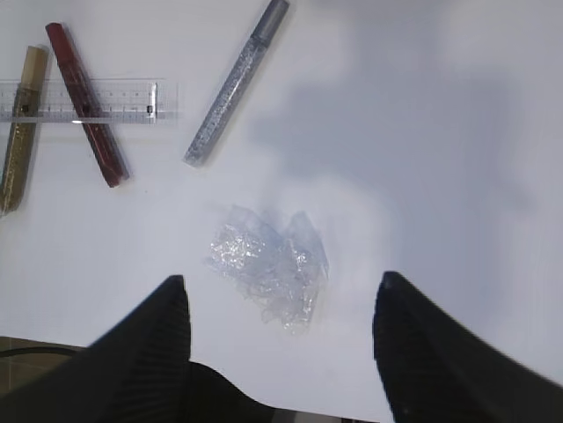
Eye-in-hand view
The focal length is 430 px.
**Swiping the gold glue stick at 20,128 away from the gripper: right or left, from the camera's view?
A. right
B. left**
B. left

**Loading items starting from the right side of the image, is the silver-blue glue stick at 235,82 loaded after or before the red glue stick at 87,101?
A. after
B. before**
B. before

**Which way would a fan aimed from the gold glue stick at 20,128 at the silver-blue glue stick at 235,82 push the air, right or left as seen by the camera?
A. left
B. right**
B. right

